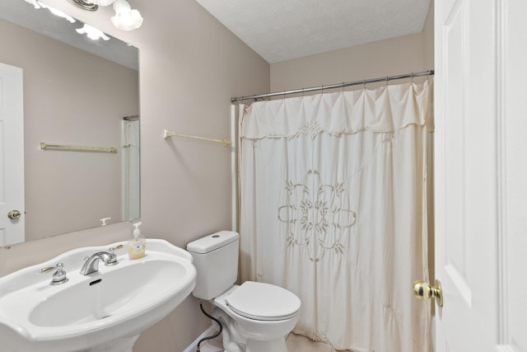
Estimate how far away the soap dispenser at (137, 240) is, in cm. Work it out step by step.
Endpoints: (136, 222), (136, 259)
Real span ~ 18.6 cm
Apparent span = 259 - 222 = 37 px
Focal length ~ 250 px
Distance from the camera = focal length * real span / apparent span = 250 * 18.6 / 37 = 125.7 cm
